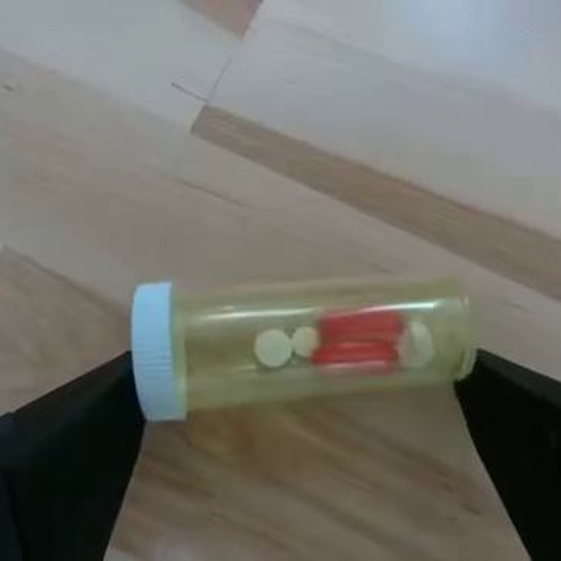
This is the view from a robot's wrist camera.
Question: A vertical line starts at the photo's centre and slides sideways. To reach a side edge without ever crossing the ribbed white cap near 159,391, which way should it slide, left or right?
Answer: Right.

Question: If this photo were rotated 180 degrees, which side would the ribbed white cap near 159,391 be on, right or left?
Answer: Right.

